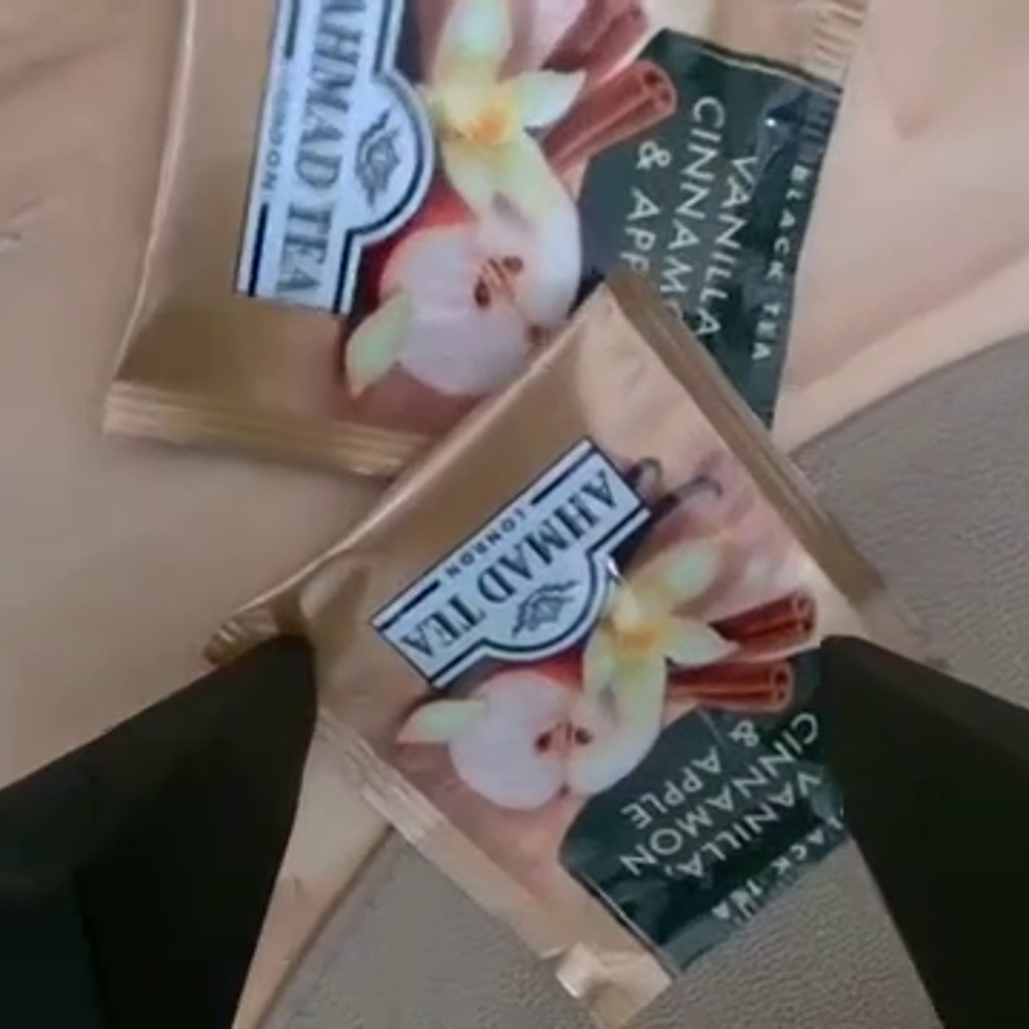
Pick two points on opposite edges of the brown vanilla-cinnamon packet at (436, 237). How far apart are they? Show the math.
Actual span ≈ 6.8 cm
Edges: (152, 237), (801, 237)
Apparent span = 801 - 152 = 649 px
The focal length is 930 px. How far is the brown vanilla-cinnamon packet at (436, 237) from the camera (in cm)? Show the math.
Depth = focal length × actual span / apparent span = 930 × 6.8 / 649 = 9.7 cm
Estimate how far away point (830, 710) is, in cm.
10.4
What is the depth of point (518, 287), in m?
0.094
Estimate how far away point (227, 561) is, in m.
0.095
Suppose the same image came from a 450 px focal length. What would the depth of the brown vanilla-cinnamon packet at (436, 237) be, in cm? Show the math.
Depth = focal length × actual span / apparent span = 450 × 6.8 / 649 = 4.7 cm
